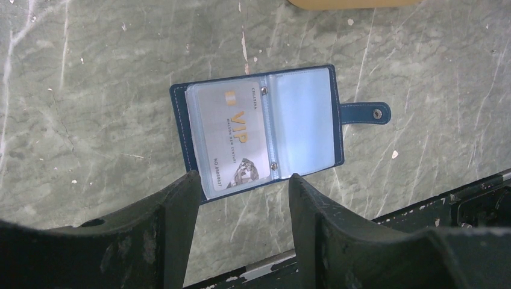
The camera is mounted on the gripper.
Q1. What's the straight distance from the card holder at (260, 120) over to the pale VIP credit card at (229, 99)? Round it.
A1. 3 centimeters

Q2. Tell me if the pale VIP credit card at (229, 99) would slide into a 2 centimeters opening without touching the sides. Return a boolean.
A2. False

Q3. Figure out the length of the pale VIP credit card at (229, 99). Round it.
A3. 9 centimeters

